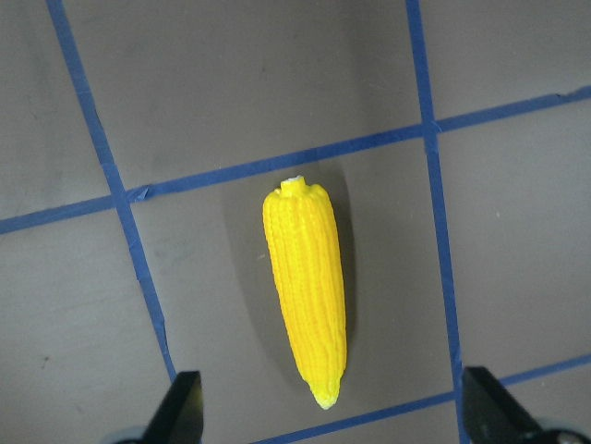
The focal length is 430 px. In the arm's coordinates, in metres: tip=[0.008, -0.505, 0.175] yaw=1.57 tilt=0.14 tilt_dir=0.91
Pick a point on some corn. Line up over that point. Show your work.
Corn: at (305, 295)
Spot straight below the gripper: (294, 271)
Error right in the picture ≈ 0.007 m
Error up in the picture ≈ -0.019 m
Picture right, in the arm's axes = (cos(yaw), sin(yaw)) = (cos(1.57), sin(1.57)) = (0.001, 1.000)
Picture up, in the arm's axes = (-sin(yaw), cos(yaw)) = (-1.000, 0.001)
Move = error right × picture right + error up × picture up = 0.007 × (0.001, 1.000) + (-0.019) × (-1.000, 0.001) = (0.019, 0.007) m
New position = tip + move = (0.008, -0.505) + (0.019, 0.007) = (0.027, -0.498) m
Distance to move = √(0.019² + 0.007²) = 0.02025 m
Lined up to begin with (within 0.02 m)? 0.02025 ≥ 0.02, so no
